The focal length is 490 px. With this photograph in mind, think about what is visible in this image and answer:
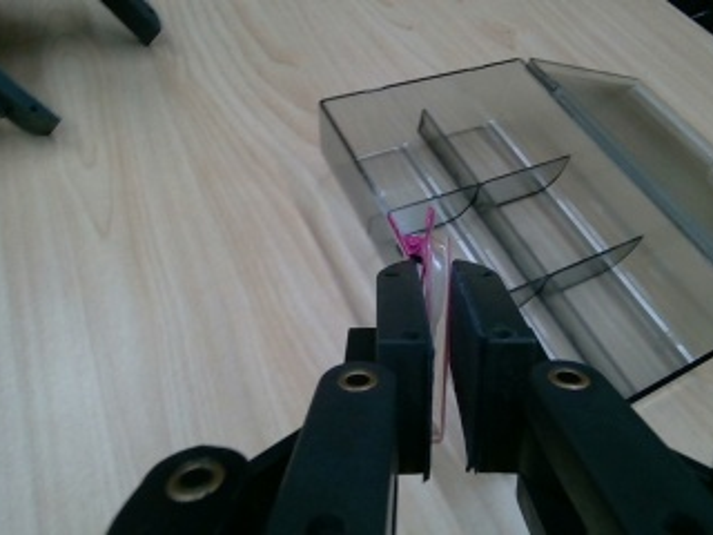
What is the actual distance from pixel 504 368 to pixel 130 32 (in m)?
0.353

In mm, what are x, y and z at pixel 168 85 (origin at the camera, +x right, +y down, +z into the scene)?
(-114, -111, 304)

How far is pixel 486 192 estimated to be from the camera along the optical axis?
0.806 feet

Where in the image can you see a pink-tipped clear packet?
(426,253)

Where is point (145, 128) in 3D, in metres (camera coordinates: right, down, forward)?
(-0.119, -0.079, 0.284)

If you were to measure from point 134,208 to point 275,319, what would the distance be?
0.317 feet

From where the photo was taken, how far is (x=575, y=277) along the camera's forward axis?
0.745 ft

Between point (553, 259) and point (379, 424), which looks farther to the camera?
point (553, 259)

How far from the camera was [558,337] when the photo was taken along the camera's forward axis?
0.720 feet

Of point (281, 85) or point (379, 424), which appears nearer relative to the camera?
point (379, 424)

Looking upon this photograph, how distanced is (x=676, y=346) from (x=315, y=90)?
25.1 cm

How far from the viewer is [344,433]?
0.061 meters

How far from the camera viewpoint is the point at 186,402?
201mm

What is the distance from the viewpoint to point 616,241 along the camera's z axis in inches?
10.00

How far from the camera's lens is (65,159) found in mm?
267

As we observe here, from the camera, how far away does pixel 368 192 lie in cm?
20.9

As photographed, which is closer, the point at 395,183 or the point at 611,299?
the point at 611,299

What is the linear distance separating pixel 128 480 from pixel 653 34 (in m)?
0.466
